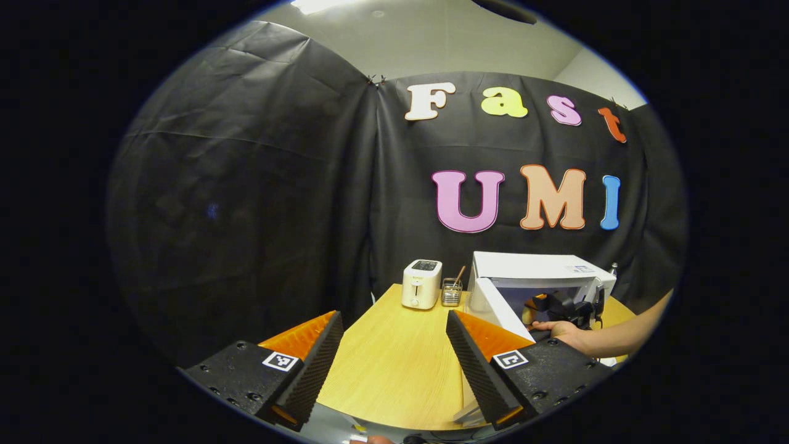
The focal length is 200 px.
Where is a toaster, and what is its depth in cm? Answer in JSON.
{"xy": [421, 283], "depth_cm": 60.7}
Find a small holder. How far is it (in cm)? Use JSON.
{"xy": [452, 295], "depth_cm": 66.0}
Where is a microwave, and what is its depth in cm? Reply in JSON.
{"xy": [530, 271], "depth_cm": 37.7}
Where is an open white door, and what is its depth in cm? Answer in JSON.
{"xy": [498, 312], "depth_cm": 23.5}
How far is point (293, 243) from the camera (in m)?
0.533
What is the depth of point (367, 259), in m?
0.929
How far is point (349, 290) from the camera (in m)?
0.838
